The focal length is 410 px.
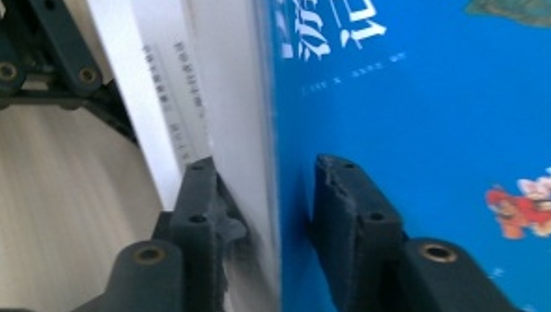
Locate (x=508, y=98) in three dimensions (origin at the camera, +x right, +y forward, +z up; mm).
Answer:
(111, 207, 28)

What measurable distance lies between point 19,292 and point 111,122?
77 millimetres

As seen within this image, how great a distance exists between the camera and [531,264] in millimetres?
169

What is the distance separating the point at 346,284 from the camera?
7.9cm

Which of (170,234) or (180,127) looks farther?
(180,127)

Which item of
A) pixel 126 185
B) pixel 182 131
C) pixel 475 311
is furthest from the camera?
pixel 126 185

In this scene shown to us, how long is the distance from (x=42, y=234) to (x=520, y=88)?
231 millimetres

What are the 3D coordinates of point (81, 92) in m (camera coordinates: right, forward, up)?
(-0.062, 0.124, 0.020)

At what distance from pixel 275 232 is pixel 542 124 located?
0.564ft

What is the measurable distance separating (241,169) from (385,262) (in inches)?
1.33

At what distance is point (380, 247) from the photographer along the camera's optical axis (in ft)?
0.243

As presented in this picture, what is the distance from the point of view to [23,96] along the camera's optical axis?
0.115 meters

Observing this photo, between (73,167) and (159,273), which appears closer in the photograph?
(159,273)

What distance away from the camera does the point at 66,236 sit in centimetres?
16.0

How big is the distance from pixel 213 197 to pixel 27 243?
0.118m

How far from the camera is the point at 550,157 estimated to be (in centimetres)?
19.3

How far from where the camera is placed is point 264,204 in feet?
0.279

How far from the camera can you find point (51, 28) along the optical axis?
0.393 ft

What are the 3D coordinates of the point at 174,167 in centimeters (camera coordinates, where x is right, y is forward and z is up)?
(-3.7, 14.5, -0.4)

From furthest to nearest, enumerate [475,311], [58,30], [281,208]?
[58,30]
[281,208]
[475,311]

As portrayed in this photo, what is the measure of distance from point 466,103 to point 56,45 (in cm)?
17.7

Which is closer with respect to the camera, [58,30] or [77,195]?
[58,30]

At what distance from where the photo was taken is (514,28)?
22.7 centimetres
